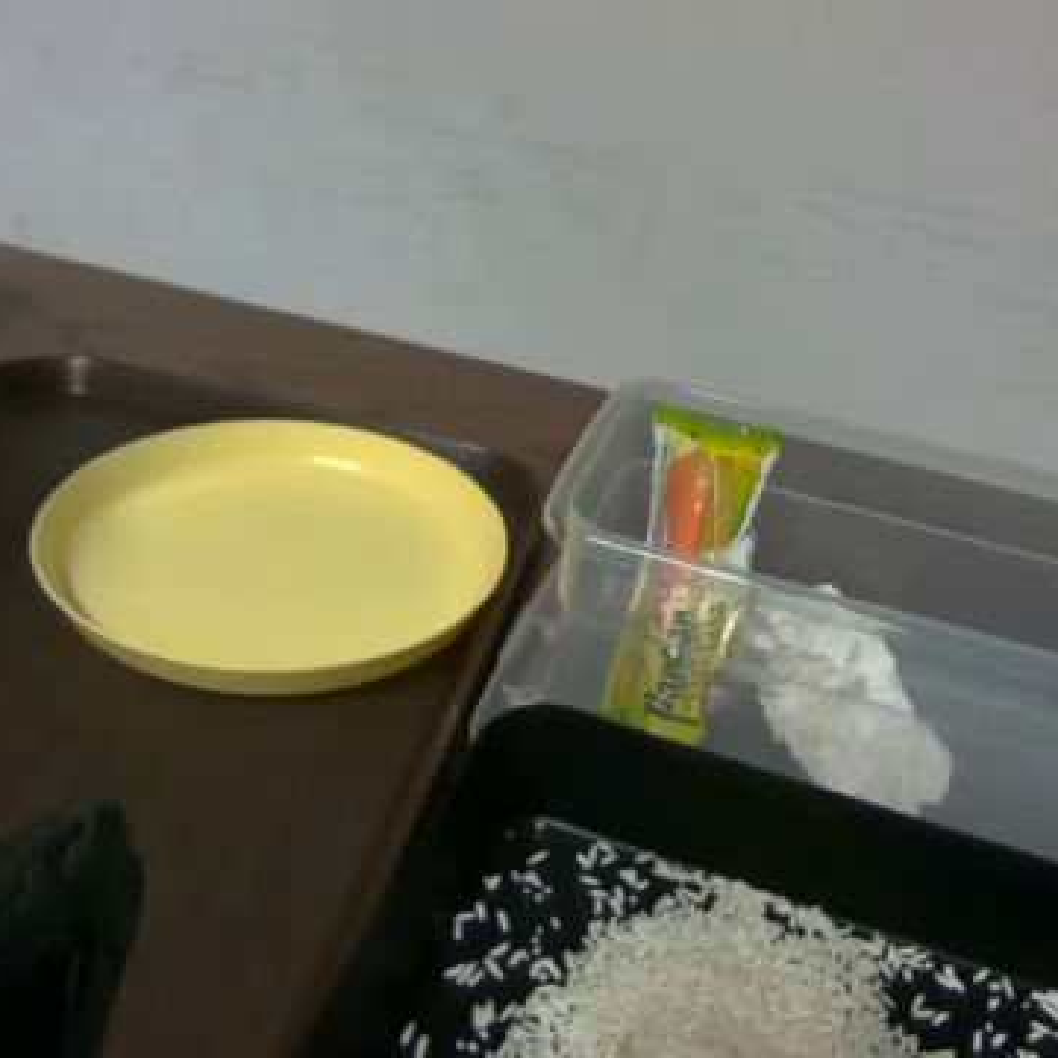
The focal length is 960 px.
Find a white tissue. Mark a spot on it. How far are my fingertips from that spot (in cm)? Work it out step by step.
Where the fingertips would meet: pixel (586, 875), depth ≈ 9.5 cm
White tissue: pixel (874, 753), depth ≈ 32.7 cm
Ahead = object depth - fingertip depth = 32.7 - 9.5 = 23.2 cm
Right of the fingertips ≈ 9.8 cm
Down from the fingertips ≈ 4.4 cm
Total distance = √(ahead² + right² + down²) = √(23.2² + 9.8² + 4.4²) = 25.6 cm
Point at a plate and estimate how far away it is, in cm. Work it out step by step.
Position in the image: (265, 553)
Edge pixels: (33, 556), (504, 556)
Span in the image = 504 - 33 = 471 px
Real span ≈ 17.9 cm
Depth = focal length × real span / span in the image = 960 × 17.9 / 471 = 36.5 cm
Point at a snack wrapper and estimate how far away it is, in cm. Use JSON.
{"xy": [718, 454], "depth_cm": 35.0}
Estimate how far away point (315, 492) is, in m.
0.447
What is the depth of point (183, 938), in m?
0.255
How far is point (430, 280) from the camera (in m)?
0.611
